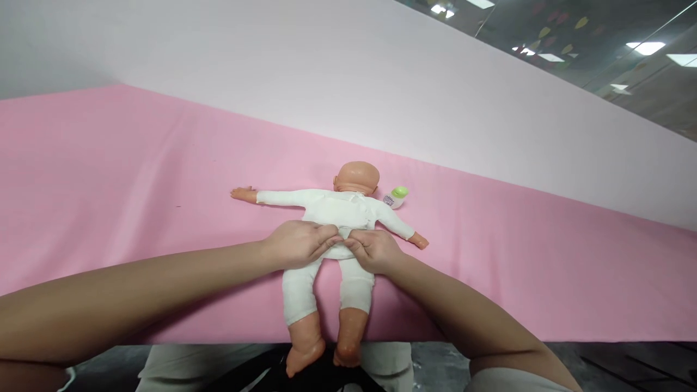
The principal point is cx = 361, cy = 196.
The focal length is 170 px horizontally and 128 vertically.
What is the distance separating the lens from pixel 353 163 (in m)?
0.413

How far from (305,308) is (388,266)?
14.3cm

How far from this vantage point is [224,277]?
0.221 metres

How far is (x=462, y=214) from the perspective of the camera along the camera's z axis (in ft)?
2.060

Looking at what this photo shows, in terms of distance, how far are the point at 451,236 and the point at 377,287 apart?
11.89 inches

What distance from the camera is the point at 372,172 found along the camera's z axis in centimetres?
43.5

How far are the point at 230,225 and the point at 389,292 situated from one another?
0.348 meters

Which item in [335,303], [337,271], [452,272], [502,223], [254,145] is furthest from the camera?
[502,223]

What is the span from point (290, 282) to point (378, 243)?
0.517 feet

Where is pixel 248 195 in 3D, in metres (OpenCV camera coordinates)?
(-0.255, -0.003, 0.382)

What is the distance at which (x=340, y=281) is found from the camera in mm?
317

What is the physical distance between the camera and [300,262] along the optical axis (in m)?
0.257

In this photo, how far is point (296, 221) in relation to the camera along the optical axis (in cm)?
29.0

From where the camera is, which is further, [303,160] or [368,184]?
[303,160]

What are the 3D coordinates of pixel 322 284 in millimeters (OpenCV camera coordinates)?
(-71, 209, 306)

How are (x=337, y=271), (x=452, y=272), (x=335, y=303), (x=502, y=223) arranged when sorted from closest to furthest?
(x=335, y=303)
(x=337, y=271)
(x=452, y=272)
(x=502, y=223)

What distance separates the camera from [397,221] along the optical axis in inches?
16.25

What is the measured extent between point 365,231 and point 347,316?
0.160 metres

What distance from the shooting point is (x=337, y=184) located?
433 mm

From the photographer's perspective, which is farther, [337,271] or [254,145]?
[254,145]

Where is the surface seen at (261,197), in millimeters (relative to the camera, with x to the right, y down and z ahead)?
(-226, 3, 382)

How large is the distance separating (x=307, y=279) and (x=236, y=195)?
287 mm
